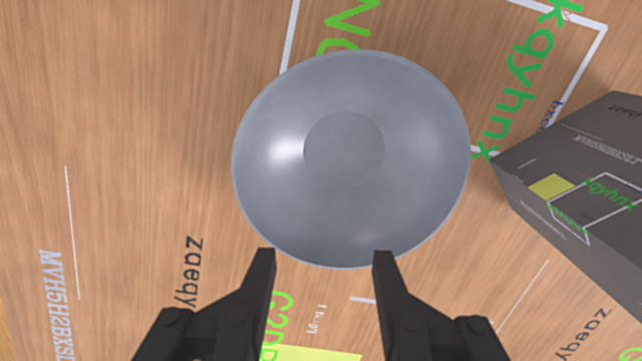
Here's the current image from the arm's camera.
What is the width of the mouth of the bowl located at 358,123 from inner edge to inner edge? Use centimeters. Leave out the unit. 13.4
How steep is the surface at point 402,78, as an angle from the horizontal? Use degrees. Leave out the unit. 52
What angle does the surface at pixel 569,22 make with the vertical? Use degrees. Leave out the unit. 90
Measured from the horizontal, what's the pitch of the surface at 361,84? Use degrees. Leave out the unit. 34
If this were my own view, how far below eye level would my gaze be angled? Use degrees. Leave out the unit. 64
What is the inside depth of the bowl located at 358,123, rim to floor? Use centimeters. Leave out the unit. 4.2
